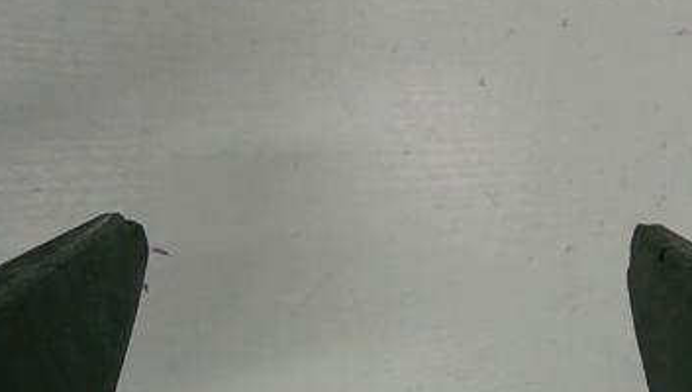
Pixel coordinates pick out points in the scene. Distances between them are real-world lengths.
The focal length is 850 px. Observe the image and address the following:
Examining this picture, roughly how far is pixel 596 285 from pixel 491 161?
0.083 meters

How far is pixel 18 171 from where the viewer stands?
230 mm

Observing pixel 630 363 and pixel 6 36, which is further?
pixel 630 363

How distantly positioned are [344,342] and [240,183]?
0.071 m

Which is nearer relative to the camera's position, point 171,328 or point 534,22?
point 171,328

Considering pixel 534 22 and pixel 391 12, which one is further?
pixel 534 22

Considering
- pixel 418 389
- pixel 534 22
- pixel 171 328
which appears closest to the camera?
pixel 171 328

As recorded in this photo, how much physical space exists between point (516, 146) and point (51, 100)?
158 mm

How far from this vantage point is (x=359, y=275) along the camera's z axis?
0.289 m

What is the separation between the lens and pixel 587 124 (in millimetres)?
316

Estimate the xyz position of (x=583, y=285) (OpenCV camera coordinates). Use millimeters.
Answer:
(97, 36, 341)

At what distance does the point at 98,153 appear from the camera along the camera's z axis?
238mm

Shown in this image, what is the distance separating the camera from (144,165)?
245 mm

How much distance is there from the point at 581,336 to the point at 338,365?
113mm

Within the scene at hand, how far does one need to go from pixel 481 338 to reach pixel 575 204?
63 mm

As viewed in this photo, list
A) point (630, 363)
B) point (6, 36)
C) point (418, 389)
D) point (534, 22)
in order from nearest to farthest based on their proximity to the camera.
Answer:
point (6, 36) < point (534, 22) < point (418, 389) < point (630, 363)

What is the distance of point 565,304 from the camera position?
33.9 cm

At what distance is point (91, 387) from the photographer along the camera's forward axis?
0.132 meters

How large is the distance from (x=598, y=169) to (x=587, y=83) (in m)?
0.037

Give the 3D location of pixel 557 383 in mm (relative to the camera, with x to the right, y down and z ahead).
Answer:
(88, 77, 350)

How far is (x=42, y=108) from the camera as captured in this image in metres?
0.228

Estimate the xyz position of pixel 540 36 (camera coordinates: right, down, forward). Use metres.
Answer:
(0.069, -0.057, 0.294)

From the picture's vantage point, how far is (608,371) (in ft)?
1.191
